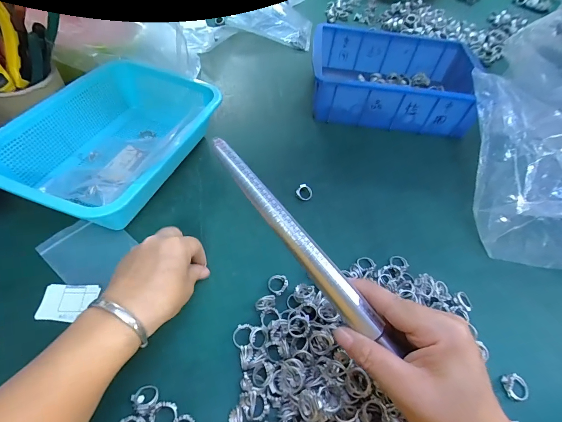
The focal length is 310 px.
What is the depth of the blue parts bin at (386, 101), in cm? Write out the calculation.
Endpoints: (313, 71), (474, 90)
Real span: about 29.7 cm
Span in pixels = sqrt((474 - 313)^2 + (90 - 71)^2) = 162 px
Distance from the camera = focal length * real span / span in pixels = 310 * 29.7 / 162 = 56.8 cm
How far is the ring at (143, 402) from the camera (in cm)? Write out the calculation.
Endpoints: (144, 386), (144, 416)
Real span: about 2.7 cm
Span in pixels = 416 - 386 = 30 px
Distance from the camera = focal length * real span / span in pixels = 310 * 2.7 / 30 = 27.9 cm
